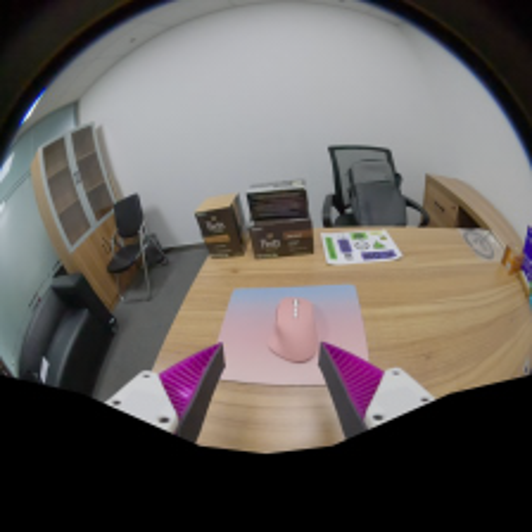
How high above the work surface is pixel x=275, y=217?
Its height is 10.6 centimeters.
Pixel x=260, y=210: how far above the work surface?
It's 12.6 centimeters up.
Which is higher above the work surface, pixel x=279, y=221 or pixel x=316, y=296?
Pixel x=279, y=221 is higher.
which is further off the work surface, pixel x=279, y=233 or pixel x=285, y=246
Pixel x=279, y=233 is higher.
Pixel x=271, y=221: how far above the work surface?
Its height is 9.9 centimeters.
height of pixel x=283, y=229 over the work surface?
It's 7.9 centimeters up.
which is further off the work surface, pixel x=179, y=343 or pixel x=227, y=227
Pixel x=227, y=227 is higher.
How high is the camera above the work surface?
The camera is at 31.4 centimeters.
